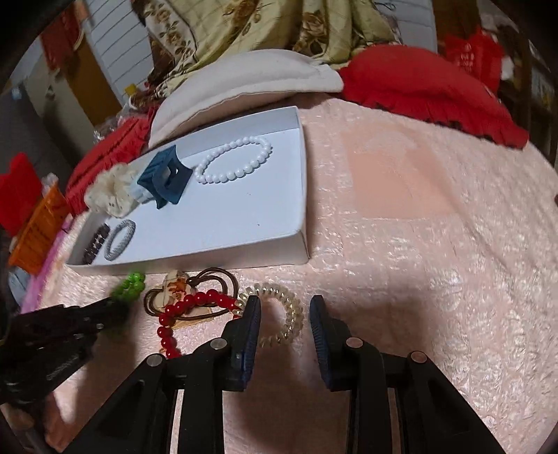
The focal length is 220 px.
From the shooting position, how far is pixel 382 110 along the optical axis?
9.49 inches

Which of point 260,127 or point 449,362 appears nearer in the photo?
point 449,362

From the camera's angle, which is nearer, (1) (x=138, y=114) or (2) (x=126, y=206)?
(2) (x=126, y=206)

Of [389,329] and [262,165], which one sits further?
[262,165]

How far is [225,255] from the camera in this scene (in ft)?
0.443

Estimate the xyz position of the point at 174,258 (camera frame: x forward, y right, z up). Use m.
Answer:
(0.140, -0.076, -0.007)

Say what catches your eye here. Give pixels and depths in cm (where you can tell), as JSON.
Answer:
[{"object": "orange basket", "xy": [38, 226]}, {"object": "pink quilted cover", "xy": [436, 244], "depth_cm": 12.3}, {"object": "clear spiral hair tie", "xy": [283, 314]}]

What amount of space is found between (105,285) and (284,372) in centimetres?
22.2

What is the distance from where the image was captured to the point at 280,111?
0.237 m

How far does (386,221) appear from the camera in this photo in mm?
144

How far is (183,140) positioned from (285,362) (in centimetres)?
31.5

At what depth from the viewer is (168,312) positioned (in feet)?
0.449

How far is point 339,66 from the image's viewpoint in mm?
565

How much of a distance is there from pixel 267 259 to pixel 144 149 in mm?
395

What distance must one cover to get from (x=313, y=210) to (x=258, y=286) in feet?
0.240

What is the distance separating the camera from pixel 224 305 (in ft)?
0.445

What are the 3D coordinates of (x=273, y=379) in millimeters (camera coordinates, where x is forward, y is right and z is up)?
(107, -4, -75)

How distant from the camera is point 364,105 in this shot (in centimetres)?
25.2
